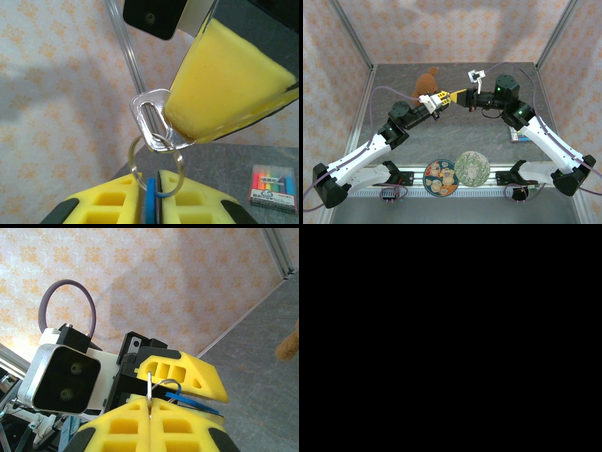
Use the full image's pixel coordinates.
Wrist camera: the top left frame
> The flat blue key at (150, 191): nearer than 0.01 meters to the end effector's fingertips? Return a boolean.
False
